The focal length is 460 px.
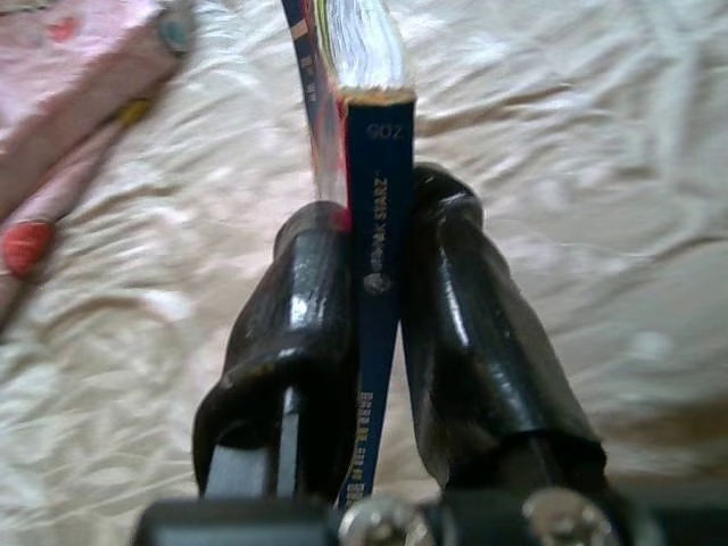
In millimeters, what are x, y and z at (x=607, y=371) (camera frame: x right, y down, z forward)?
(176, 72, 319)

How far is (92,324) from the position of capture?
0.44 m

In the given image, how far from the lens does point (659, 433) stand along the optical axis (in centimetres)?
30.6

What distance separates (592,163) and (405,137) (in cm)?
39.5

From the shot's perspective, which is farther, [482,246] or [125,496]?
[125,496]

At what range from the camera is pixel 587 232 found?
37.0cm

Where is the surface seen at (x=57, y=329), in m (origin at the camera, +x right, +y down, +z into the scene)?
(-0.296, 0.059, 0.445)

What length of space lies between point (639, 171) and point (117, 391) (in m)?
0.49

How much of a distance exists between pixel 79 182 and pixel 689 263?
606 millimetres

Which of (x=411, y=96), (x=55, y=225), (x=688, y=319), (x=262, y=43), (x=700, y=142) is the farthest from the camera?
(x=262, y=43)

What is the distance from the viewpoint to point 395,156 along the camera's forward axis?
70 mm

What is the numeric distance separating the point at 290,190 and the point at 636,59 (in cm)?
36.8

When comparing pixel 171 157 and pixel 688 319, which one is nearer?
pixel 688 319

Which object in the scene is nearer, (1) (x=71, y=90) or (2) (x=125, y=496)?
(2) (x=125, y=496)

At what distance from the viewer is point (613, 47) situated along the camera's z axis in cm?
45.8

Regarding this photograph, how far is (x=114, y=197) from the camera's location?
0.51 meters

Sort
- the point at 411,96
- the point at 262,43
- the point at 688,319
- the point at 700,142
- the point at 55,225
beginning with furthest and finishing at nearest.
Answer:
1. the point at 262,43
2. the point at 55,225
3. the point at 700,142
4. the point at 688,319
5. the point at 411,96

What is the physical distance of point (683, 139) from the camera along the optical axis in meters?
0.39

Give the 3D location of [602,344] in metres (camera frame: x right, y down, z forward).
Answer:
(0.176, 0.054, 0.328)

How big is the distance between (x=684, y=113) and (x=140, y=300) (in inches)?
20.95

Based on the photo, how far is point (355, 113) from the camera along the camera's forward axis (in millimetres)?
66

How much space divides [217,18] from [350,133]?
70.3 cm

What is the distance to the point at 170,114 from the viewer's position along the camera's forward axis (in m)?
0.56
